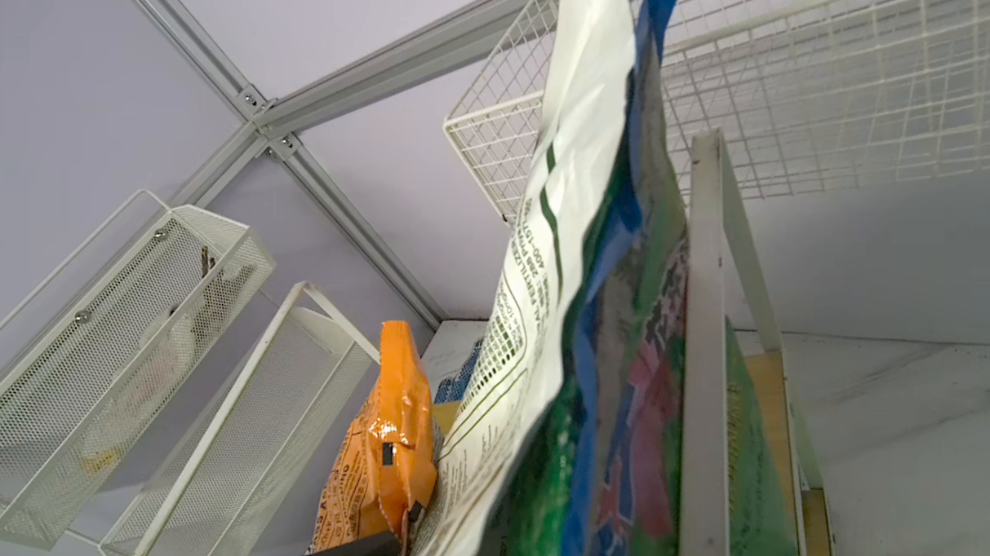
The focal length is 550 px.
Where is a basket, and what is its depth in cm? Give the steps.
Location: (45, 428)
Edge pixels: (23, 301), (154, 418)
Apparent size = √((154 − 23)² + (418 − 301)²) = 176 px
Physical size ≈ 18.9 cm
Depth = focal length × physical size / apparent size = 550 × 18.9 / 176 = 59.1 cm
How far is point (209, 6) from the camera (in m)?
0.622
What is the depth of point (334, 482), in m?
0.278
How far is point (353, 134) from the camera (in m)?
0.672
